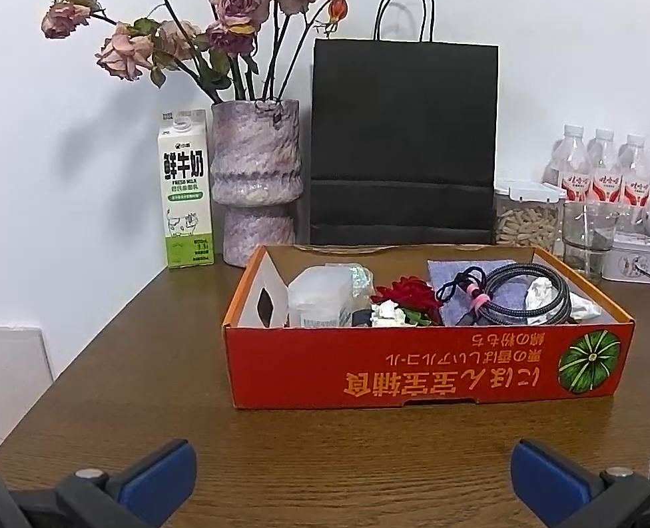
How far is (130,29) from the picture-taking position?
20.96 inches

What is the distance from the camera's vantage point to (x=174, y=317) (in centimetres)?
55.7

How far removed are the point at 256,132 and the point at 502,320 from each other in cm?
41.4

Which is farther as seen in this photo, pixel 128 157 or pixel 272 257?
pixel 128 157

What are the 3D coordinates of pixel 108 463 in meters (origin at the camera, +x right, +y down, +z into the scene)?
(-0.156, 0.136, 0.307)

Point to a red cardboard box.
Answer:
[426,371]

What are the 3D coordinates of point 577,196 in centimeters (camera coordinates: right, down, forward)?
(39.1, -11.4, 70.4)

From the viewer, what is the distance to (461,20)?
702 millimetres

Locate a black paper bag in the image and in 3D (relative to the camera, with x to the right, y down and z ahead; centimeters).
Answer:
[403,142], at (10.5, -16.8, 66.1)

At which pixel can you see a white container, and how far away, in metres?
(320, 301), 0.391 metres

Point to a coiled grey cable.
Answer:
(526, 291)

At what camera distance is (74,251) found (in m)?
0.855

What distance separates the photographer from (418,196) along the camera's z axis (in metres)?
0.677

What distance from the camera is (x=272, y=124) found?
0.657 meters

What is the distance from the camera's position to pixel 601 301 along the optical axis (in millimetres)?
403

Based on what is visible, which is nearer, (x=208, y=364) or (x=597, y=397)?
(x=597, y=397)

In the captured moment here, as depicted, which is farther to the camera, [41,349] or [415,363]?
[41,349]

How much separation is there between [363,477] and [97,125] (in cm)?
75.2

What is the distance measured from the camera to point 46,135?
79.4 cm

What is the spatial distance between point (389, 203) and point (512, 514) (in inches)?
19.24

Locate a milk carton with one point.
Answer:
(186, 192)

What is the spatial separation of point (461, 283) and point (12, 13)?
3.060ft
